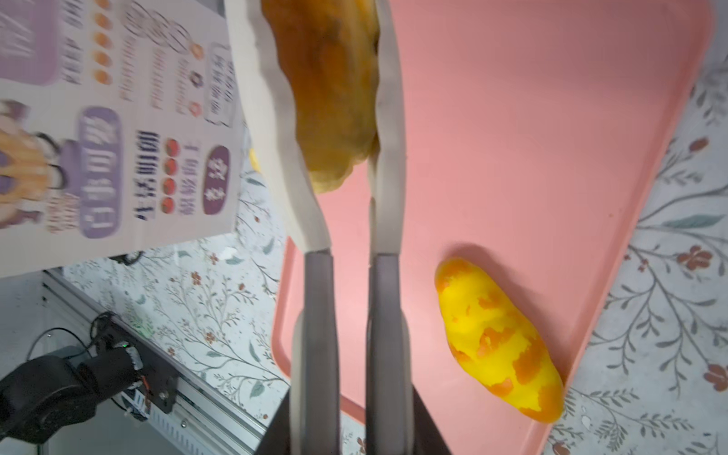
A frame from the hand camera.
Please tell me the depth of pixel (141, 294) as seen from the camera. approx. 46.0cm
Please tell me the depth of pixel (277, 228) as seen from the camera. approx. 34.1cm
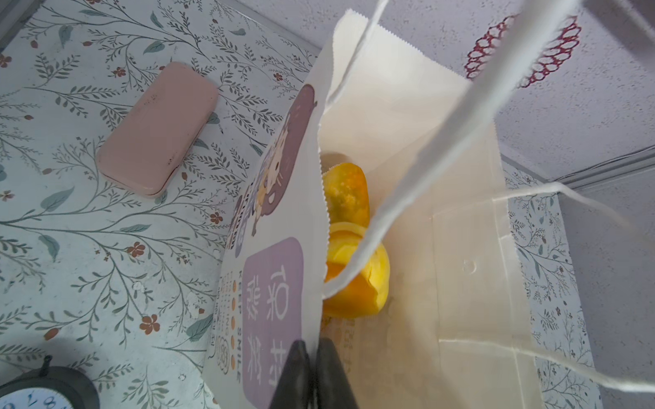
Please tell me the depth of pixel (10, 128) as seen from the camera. approx. 27.2cm
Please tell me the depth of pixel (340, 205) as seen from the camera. approx. 22.2cm
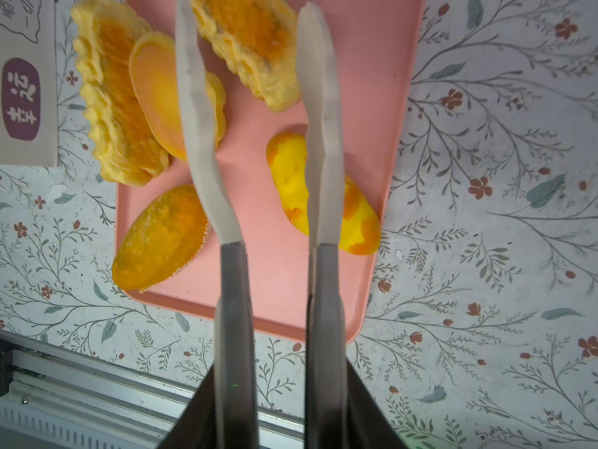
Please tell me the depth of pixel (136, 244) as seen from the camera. approx. 21.2cm
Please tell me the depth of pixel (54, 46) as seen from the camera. approx. 24.6cm
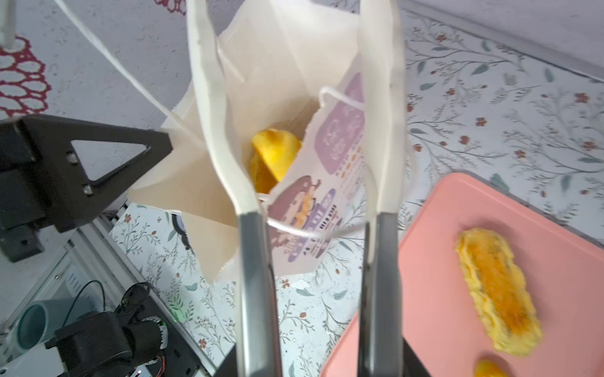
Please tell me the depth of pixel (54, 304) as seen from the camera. approx. 48.8cm
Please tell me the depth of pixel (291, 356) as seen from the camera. approx. 39.7cm
